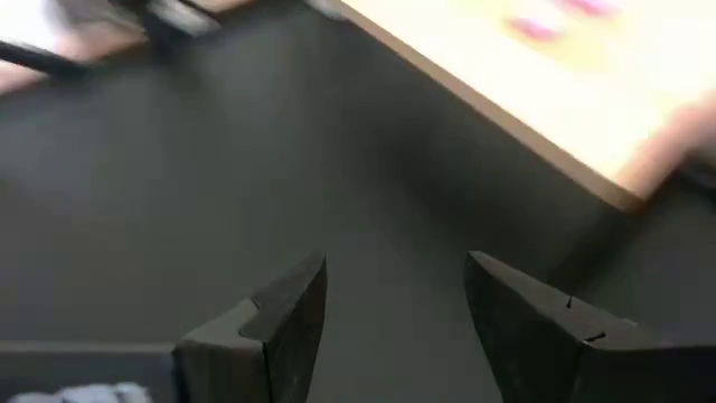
Need depth of the surface at (480, 381) from the camera. -> 24.3 centimeters
Of the surface at (636, 73) and the surface at (44, 311), which lies nearer to the camera? -> the surface at (636, 73)
How far away from the viewer does the surface at (82, 335) sit? -> 30.8 centimeters
How far is the surface at (548, 65) from me, looking through this camera? -> 20.6 centimeters
Where along the depth axis is the surface at (355, 224), counting from the camera? -> 33.8 centimeters
Distance of the surface at (464, 334) from the lens? -> 26.4 centimeters
